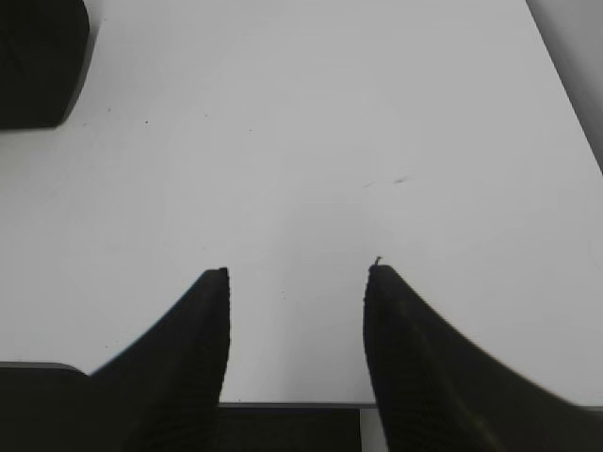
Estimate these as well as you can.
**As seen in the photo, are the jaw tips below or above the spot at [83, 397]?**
In the photo, the jaw tips are above the spot at [83, 397].

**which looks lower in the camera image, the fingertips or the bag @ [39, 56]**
The fingertips are lower in the camera image.

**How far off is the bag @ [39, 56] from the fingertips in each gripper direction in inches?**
That's 8.4 inches to the left, 1.1 inches up and 12.4 inches forward.

